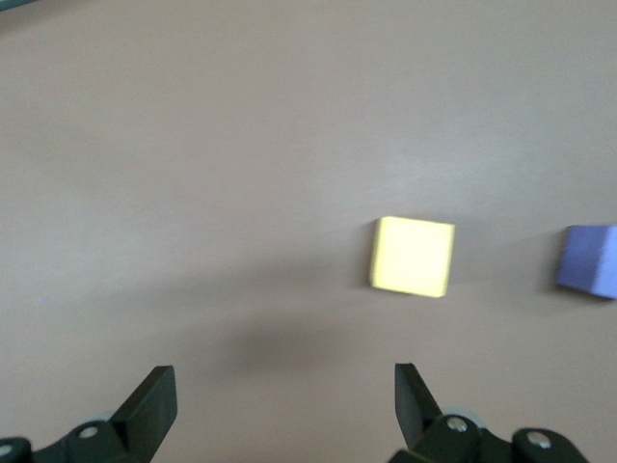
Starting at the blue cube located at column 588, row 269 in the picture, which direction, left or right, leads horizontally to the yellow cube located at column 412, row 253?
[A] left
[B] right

A

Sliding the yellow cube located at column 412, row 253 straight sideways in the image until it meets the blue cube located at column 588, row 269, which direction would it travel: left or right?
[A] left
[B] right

B

